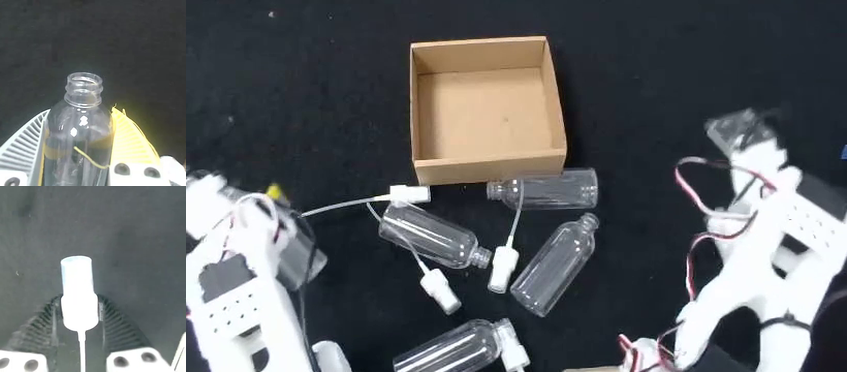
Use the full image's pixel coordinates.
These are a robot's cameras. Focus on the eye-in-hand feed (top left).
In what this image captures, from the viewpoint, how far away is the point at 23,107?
17.8 cm

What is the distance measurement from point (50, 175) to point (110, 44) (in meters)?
0.166

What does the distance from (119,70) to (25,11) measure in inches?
5.09

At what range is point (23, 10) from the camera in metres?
0.196

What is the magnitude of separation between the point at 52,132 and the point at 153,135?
147mm

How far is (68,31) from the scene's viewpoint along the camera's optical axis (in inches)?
8.16

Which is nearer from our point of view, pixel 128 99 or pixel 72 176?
pixel 72 176

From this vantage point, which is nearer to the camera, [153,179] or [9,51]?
[153,179]

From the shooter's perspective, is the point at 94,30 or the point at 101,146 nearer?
the point at 101,146

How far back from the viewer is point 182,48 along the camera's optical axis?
248mm

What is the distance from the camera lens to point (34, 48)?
0.192 metres

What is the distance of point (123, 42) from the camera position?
0.225 metres

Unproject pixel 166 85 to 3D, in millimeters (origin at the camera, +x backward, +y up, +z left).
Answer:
(-230, 9, -92)

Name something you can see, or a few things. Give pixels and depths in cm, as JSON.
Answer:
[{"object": "bottle", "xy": [84, 87], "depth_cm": 10.3}]

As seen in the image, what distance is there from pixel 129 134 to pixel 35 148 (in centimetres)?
5.5

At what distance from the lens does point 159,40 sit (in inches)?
9.45

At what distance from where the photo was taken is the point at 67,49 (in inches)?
7.98

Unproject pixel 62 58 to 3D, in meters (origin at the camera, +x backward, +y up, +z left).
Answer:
(-0.199, 0.039, 0.035)
